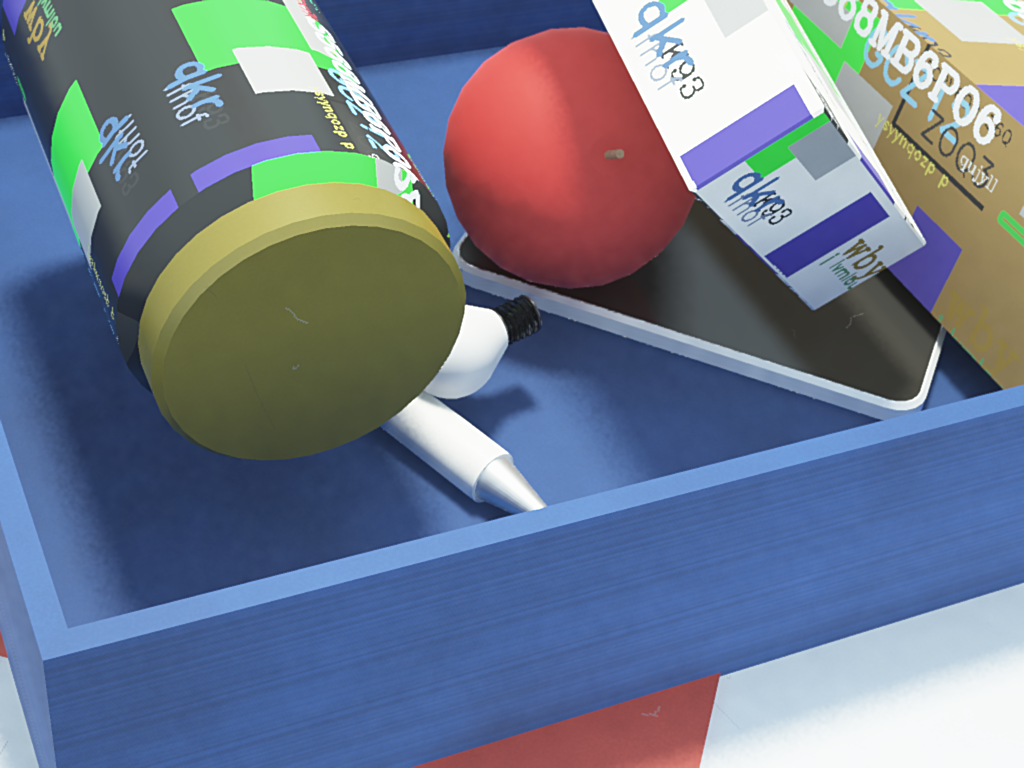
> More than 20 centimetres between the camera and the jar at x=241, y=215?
yes
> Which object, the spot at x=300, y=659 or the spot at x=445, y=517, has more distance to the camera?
The spot at x=445, y=517 is farther.
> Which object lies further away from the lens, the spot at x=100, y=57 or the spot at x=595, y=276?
The spot at x=595, y=276, I'd say.
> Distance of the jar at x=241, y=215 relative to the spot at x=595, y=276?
That's roughly 15.6 centimetres.
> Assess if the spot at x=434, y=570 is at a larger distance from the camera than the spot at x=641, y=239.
no
